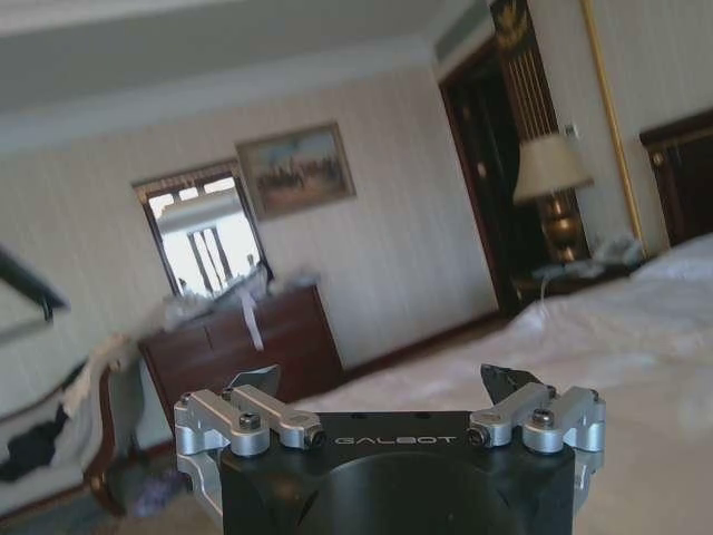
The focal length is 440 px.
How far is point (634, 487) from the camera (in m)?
0.721
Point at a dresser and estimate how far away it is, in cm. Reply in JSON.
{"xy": [240, 347], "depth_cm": 286.1}
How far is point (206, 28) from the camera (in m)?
2.545
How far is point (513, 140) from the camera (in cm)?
349.2
